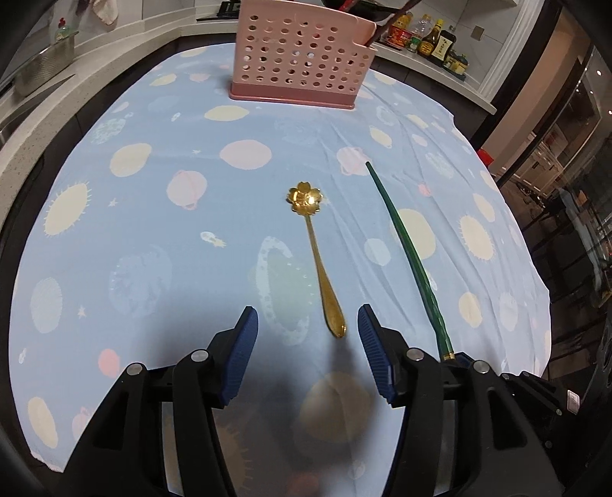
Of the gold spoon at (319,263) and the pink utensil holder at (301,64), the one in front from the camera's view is the gold spoon.
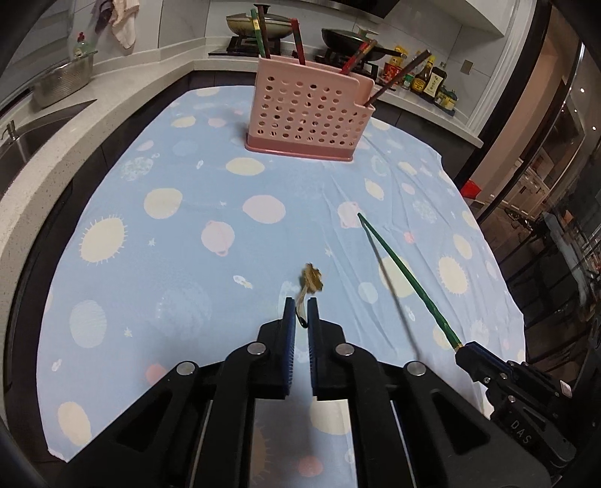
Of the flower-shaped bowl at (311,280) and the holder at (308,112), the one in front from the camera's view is the flower-shaped bowl.
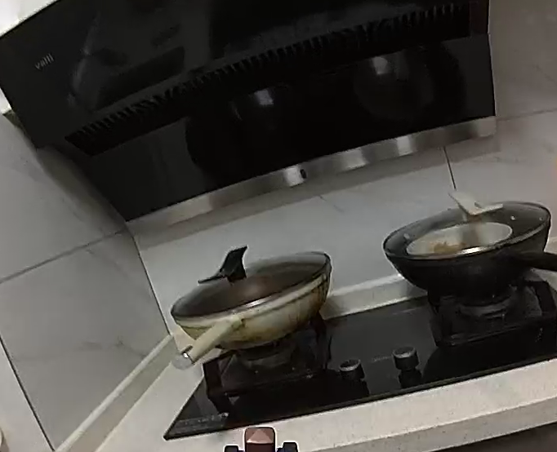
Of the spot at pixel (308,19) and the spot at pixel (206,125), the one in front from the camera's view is the spot at pixel (308,19).
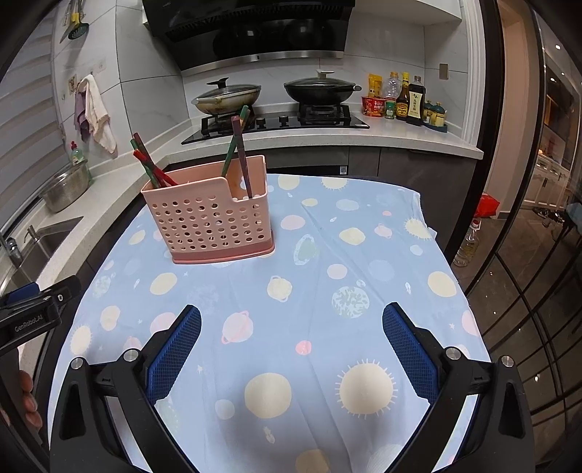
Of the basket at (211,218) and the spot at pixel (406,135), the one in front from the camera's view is the basket at (211,218).
